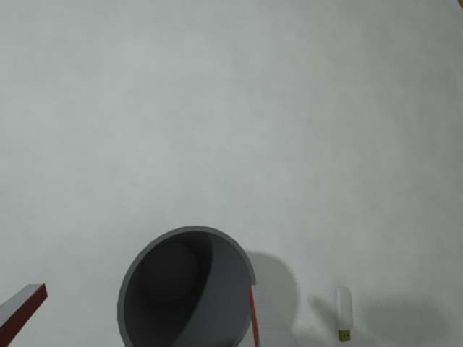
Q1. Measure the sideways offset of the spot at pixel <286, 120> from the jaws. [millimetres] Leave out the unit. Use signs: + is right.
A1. +112

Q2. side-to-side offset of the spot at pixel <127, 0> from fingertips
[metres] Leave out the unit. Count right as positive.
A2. -0.056

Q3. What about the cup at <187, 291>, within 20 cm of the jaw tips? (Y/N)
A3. Y

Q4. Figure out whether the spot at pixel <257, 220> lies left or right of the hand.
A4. right

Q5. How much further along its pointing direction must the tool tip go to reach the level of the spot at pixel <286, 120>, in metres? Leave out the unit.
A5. 0.203

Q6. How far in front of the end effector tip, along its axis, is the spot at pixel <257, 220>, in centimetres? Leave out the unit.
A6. 13.3

